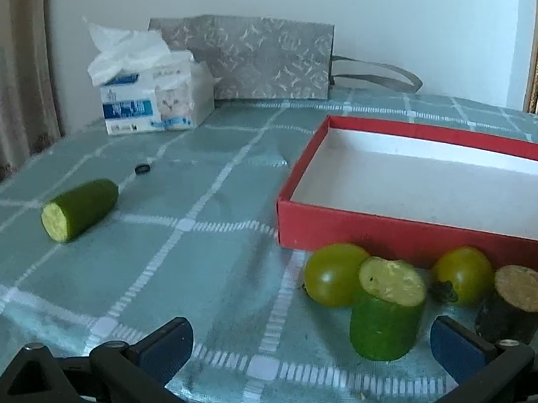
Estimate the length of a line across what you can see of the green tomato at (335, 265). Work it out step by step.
Real size ≈ 3.2 cm
Opposite edges: (323, 305), (342, 243)
Size in the image = √((342 − 323)² + (305 − 243)²) = 65 px
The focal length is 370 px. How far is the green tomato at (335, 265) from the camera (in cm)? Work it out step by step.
Depth = focal length × real size ÷ size in the image = 370 × 3.2 ÷ 65 = 18.2 cm
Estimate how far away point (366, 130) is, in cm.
36.7
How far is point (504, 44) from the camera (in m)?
0.68
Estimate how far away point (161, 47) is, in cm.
38.9
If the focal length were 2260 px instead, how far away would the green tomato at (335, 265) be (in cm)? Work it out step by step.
Depth = focal length × real size ÷ size in the image = 2260 × 3.2 ÷ 65 = 111.3 cm
